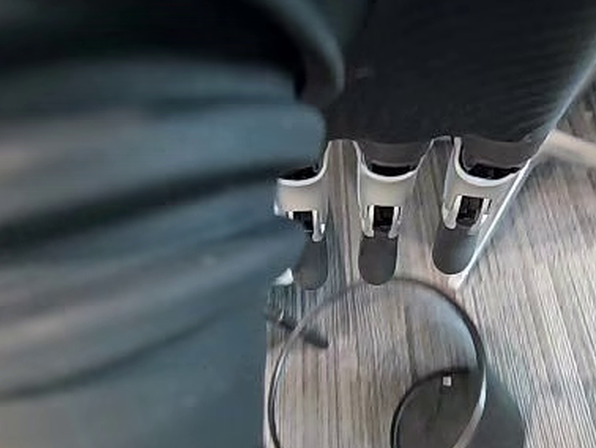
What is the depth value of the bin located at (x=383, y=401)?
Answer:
25.9 inches
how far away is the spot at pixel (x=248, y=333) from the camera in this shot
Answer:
2.4 inches
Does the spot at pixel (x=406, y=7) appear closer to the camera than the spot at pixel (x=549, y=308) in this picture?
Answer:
Yes
